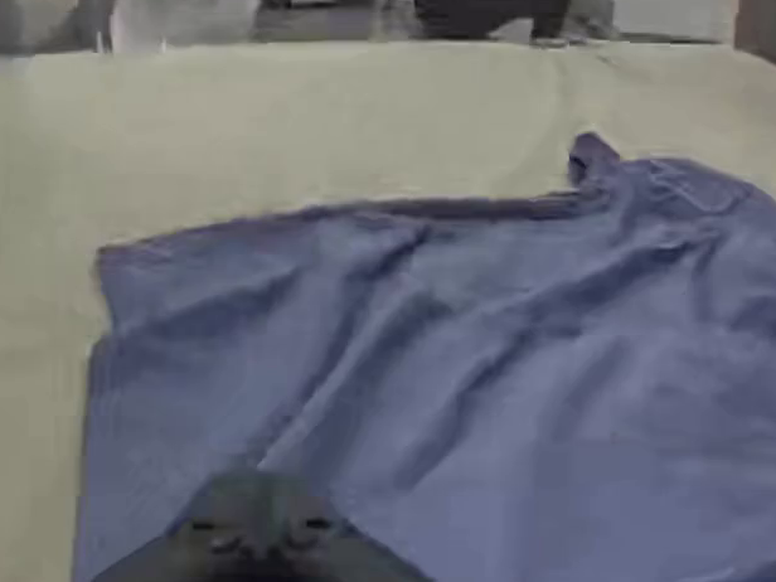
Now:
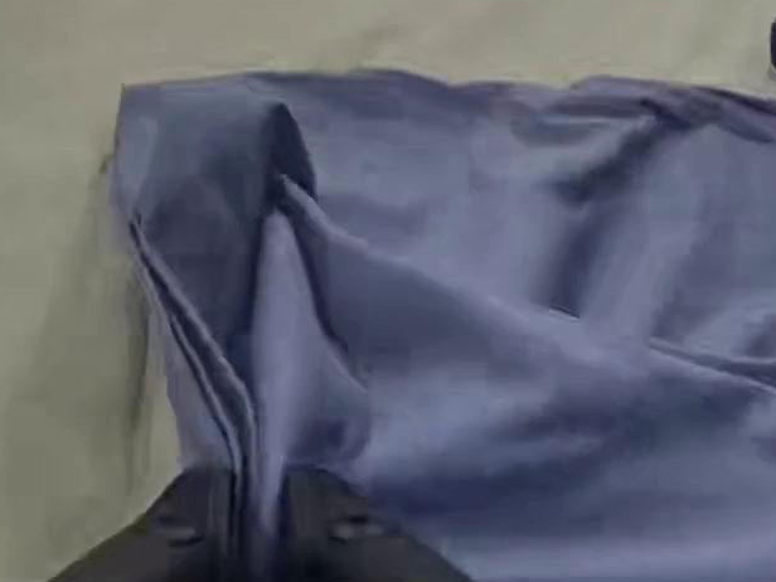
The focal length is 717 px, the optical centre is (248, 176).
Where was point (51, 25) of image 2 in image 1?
[26, 220]
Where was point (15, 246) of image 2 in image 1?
[12, 355]
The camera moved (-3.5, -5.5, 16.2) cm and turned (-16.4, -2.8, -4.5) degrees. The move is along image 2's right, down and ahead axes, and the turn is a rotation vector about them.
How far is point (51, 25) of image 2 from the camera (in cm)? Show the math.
In image 1: (26, 220)
Lens distortion: too large to triangulate
Estimated depth ≈ 44.0 cm
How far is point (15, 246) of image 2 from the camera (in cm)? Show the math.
In image 1: (12, 355)
Lens distortion: too large to triangulate
Estimated depth ≈ 29.2 cm
